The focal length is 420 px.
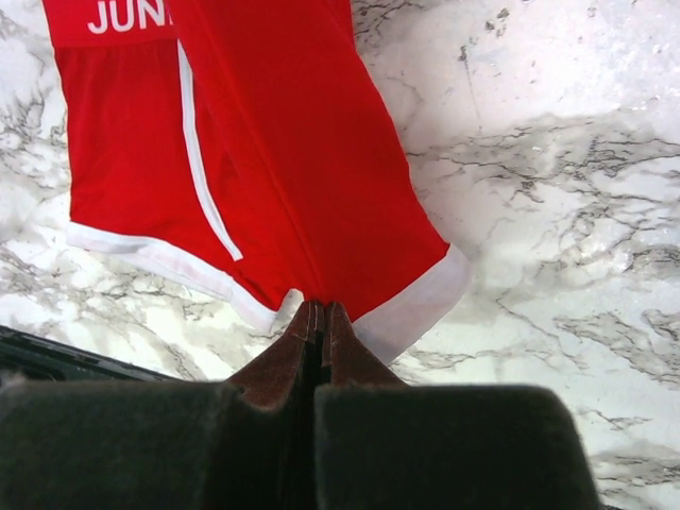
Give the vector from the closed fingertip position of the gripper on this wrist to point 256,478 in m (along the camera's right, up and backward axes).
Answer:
(-0.005, -0.008, 0.098)

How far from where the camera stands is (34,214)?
36.1 cm

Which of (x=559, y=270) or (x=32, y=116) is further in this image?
(x=32, y=116)

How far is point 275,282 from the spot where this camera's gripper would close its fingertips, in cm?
13.7

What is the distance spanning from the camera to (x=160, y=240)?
1.017 ft

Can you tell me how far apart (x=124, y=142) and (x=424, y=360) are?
0.257 meters

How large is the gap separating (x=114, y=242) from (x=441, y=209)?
244 mm

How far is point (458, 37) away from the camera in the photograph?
203 millimetres

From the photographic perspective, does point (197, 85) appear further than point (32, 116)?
No

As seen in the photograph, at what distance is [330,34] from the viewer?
0.189 m

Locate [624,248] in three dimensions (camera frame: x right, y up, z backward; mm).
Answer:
(140, 5, -205)

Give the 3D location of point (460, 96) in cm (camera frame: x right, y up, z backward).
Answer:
(6.0, 8.3, -21.1)

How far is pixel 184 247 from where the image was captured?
0.305 meters

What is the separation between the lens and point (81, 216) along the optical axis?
0.319 metres

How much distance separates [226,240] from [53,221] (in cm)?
18.6

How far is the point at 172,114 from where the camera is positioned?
0.273 metres

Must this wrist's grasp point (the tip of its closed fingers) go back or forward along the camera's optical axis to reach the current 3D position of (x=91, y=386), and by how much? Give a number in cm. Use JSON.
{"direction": "back", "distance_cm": 11.5}

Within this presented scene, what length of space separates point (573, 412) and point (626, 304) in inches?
2.85

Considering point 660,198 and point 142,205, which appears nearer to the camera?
point 660,198

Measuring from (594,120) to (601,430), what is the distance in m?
0.172

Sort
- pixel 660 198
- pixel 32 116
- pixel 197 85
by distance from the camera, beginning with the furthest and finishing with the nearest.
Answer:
1. pixel 32 116
2. pixel 197 85
3. pixel 660 198

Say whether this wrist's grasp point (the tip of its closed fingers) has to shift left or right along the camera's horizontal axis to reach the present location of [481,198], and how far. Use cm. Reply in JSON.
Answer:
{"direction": "right", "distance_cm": 8.0}

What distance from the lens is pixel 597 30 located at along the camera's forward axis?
183mm

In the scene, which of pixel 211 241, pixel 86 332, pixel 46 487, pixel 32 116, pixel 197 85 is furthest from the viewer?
pixel 86 332

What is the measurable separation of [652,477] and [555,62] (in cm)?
23.3

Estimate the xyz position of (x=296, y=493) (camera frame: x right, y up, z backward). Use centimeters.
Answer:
(-0.8, -4.0, -7.1)

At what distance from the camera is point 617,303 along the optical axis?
0.214m
